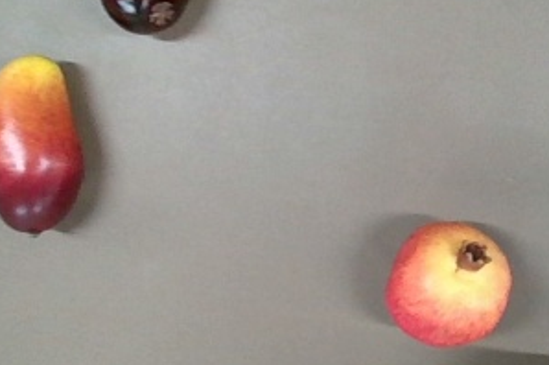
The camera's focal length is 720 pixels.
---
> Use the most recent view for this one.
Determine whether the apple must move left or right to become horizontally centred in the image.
left
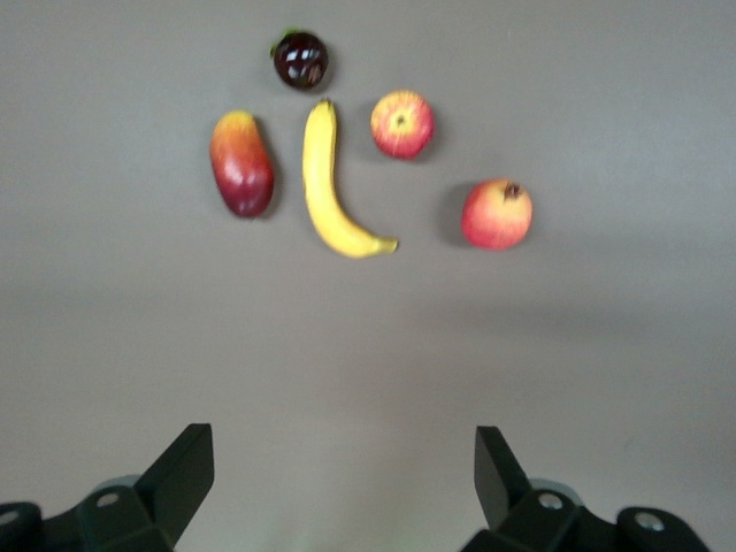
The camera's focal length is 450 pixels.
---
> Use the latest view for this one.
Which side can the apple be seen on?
right
